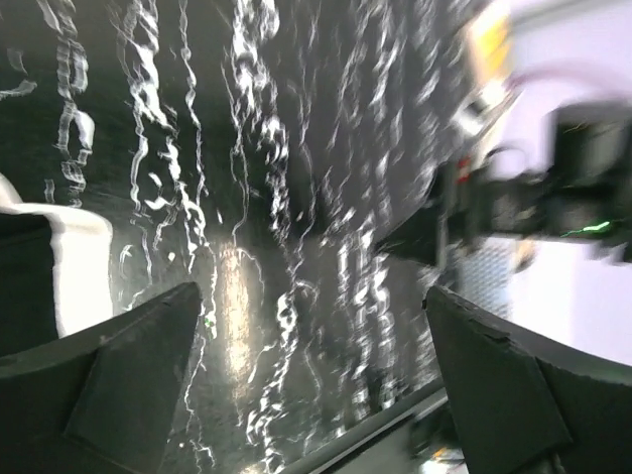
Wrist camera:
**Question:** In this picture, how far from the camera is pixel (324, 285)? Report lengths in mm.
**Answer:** about 482 mm

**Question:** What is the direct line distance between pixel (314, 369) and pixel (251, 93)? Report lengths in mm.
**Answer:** about 323 mm

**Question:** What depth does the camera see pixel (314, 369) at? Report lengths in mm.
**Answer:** about 475 mm

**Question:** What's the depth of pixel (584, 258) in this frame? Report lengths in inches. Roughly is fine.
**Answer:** about 30 in

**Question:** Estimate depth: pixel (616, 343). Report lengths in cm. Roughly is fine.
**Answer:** about 74 cm

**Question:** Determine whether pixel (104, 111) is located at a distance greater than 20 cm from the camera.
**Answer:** yes

